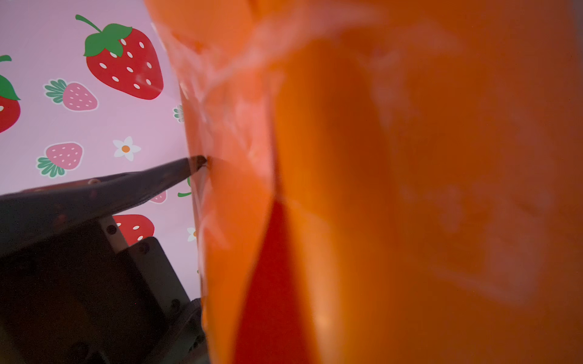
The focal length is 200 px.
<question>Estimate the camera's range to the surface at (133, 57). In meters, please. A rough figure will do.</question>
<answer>About 0.57 meters.</answer>
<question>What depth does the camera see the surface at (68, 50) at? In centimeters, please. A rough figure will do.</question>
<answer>It's 51 centimeters away.</answer>
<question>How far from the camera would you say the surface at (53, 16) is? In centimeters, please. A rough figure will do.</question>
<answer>Its depth is about 49 centimeters.</answer>
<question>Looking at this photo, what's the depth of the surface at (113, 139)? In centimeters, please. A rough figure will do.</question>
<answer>57 centimeters.</answer>
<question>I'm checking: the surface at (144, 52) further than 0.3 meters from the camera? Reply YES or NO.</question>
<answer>YES</answer>
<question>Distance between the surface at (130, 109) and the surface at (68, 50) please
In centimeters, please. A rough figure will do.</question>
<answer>Close to 17 centimeters.</answer>
